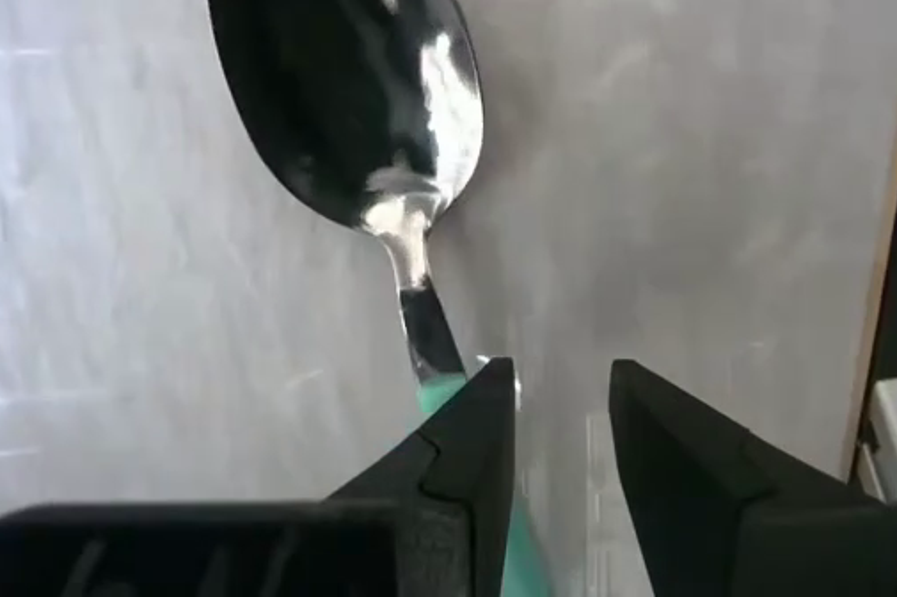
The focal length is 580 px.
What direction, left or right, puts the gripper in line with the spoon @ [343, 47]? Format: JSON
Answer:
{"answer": "left"}
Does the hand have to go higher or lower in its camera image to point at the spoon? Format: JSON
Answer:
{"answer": "up"}
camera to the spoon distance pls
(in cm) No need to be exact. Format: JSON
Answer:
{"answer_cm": 9}
